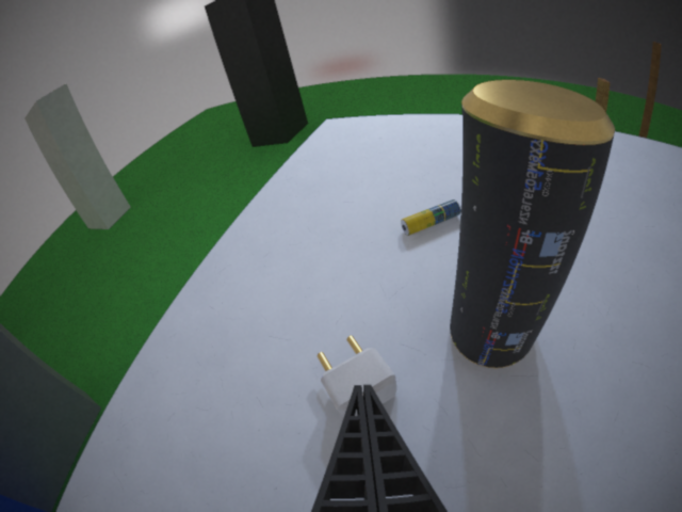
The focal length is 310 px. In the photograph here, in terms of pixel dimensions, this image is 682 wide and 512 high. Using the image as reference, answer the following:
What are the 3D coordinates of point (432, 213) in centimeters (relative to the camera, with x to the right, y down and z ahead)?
(7.1, -3.3, 23.3)

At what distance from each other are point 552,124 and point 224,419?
203 millimetres

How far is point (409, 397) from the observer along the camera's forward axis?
149mm

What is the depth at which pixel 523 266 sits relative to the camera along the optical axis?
93 mm

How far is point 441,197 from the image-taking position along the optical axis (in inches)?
10.55

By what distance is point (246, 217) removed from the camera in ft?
1.020

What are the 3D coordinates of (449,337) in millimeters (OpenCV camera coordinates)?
(64, 48, 169)

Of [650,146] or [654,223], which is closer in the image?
[654,223]

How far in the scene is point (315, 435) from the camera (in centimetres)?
14.3

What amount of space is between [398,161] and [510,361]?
0.832 ft

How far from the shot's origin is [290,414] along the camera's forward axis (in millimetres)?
154

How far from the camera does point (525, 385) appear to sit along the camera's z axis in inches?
5.33

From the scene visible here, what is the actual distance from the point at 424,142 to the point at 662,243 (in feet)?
0.965

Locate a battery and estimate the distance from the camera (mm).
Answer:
(429, 217), 232 mm

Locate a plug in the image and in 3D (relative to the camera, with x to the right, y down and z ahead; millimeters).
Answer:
(357, 373), at (8, 56, 140)

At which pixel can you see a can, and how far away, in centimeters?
(522, 210), 8.0 centimeters

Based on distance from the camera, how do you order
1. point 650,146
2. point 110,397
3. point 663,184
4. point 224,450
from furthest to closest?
point 110,397 → point 650,146 → point 663,184 → point 224,450

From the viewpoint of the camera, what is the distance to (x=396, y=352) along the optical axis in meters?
0.170

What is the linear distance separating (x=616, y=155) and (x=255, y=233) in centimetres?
45.4

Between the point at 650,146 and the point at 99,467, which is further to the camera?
the point at 650,146
